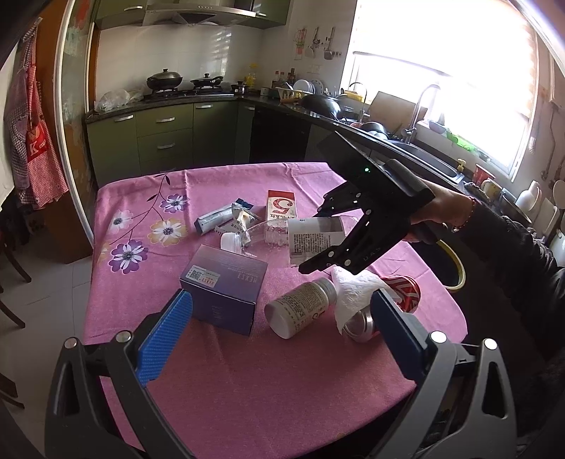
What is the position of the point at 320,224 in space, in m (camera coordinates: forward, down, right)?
(0.257, -0.009, 0.048)

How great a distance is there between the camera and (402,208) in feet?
0.63

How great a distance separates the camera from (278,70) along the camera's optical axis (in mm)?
1686

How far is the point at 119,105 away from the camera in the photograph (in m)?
1.15

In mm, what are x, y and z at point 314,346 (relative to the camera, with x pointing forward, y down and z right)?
(229, 135, 40)

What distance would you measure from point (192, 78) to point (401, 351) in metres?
2.31

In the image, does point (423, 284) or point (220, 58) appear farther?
point (220, 58)

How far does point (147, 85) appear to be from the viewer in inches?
52.66

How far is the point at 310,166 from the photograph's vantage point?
0.58 m

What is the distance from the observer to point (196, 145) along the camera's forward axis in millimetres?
1601

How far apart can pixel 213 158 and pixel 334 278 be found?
1.76m

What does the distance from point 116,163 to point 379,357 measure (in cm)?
184.2

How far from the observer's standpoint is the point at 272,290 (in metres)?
0.29

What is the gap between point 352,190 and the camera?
0.894ft

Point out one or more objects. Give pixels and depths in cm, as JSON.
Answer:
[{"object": "crumpled tissue", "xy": [357, 293], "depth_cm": 22.5}, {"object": "red can", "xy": [409, 291], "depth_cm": 23.5}, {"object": "white pill bottle", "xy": [300, 311], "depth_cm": 21.8}, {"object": "purple box", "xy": [222, 282], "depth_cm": 19.2}, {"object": "yellow-rimmed bin", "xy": [452, 265], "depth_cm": 48.7}]

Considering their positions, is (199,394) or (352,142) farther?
(352,142)

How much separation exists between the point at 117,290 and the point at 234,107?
1.77 meters

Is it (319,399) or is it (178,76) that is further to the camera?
(178,76)
